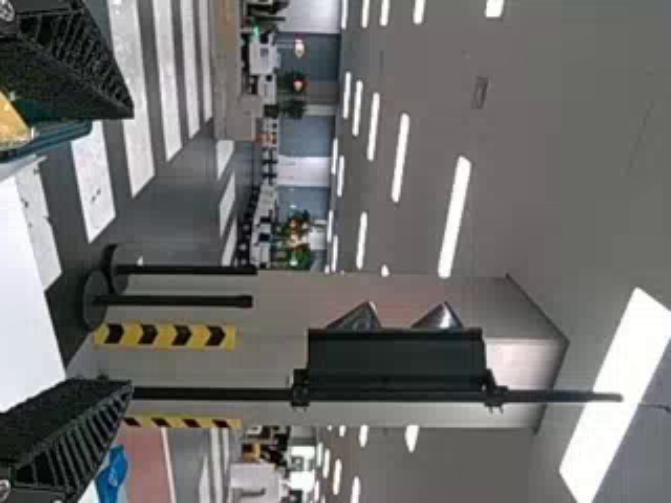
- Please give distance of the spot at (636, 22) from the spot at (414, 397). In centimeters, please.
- Approximately 205.4 centimeters.
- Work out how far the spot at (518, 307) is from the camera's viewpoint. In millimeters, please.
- Looks like 3014 millimeters.
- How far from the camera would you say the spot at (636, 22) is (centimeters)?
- Depth: 224.7 centimeters.
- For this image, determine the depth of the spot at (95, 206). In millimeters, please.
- About 2436 millimeters from the camera.
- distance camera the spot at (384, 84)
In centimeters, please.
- Roughly 793.6 centimeters from the viewpoint.
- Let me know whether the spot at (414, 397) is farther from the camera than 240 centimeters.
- No
